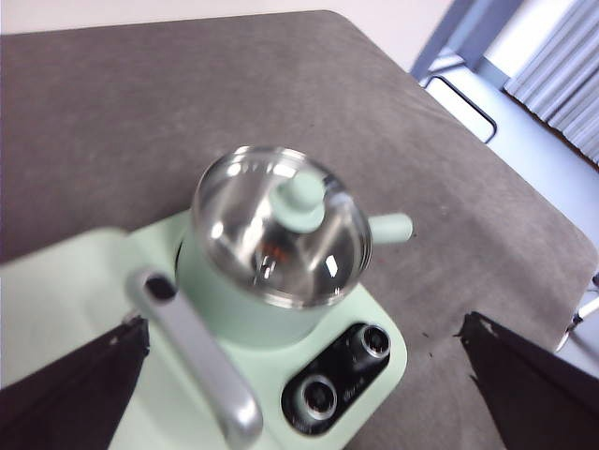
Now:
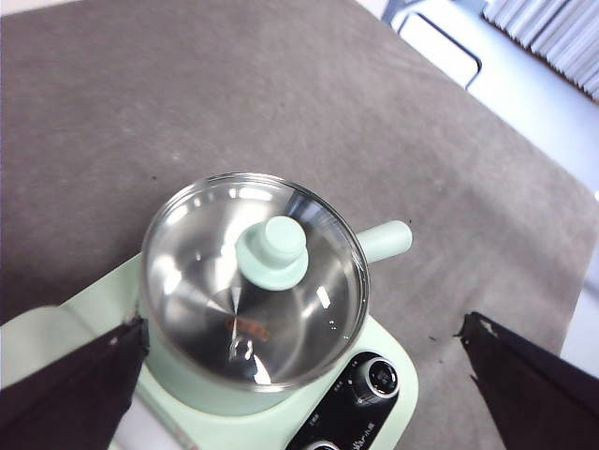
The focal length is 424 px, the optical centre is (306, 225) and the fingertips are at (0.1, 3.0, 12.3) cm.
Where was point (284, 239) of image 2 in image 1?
[308, 189]
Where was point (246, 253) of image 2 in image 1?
[276, 200]
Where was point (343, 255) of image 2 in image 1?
[351, 225]
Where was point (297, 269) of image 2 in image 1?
[314, 218]
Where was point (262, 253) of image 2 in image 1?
[289, 198]
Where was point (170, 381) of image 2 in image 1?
[201, 299]
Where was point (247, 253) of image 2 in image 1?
[276, 200]
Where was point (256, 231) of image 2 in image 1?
[287, 183]
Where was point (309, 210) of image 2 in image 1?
[328, 185]
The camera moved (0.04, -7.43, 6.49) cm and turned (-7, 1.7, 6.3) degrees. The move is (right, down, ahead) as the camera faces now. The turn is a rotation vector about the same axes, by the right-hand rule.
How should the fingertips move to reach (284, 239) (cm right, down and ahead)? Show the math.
Same point in image 1: (308, 189)
Lens distortion: small
Corrected for the turn = (308, 189) rotated by (7, -1.7, -6.3) degrees = (288, 137)
Parallax in y = 137 - 239 = -102 px
Pixels from centre = 137 - 225 = -88 px
Depth = (focal length * move down - pixels from centre * move ahead) / parallax = (424 * (-7.43) - (-88) * 6.49) / (-102) = (-3150.32 - (-571.12)) / (-102) = -2579.2 / (-102) = 25.3 cm
Right of the camera = (x - centre x) * depth / focal length = (284 - 306) * 25.3 / 424 = -1.3 cm
Down from the camera = (y - centre y) * depth / focal length = (239 - 225) * 25.3 / 424 = 0.8 cm
From the fingertips = (right, down, depth) - fingertips = (-1.3, 0.8, 25.3) - (0.1, 3.0, 12.3) = (-1.4, -2.2, 13.0) cm
Between the fingers? no
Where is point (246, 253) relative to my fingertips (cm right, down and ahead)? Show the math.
Same point in image 1: (276, 200)
Lens distortion: small
Corrected for the turn = (276, 200) rotated by (7, -1.7, -6.3) degrees = (257, 152)
Parallax in y = 152 - 253 = -101 px
Pixels from centre = 152 - 225 = -73 px
Depth = (focal length * move down - pixels from centre * move ahead) / parallax = (424 * (-7.43) - (-73) * 6.49) / (-101) = (-3150.32 - (-473.77)) / (-101) = -2676.55 / (-101) = 26.5 cm
Right of the camera = (x - centre x) * depth / focal length = (246 - 306) * 26.5 / 424 = -3.8 cm
Down from the camera = (y - centre y) * depth / focal length = (253 - 225) * 26.5 / 424 = 1.8 cm
From the fingertips = (right, down, depth) - fingertips = (-3.8, 1.8, 26.5) - (0.1, 3.0, 12.3) = (-3.9, -1.2, 14.2) cm
Between the fingers? no
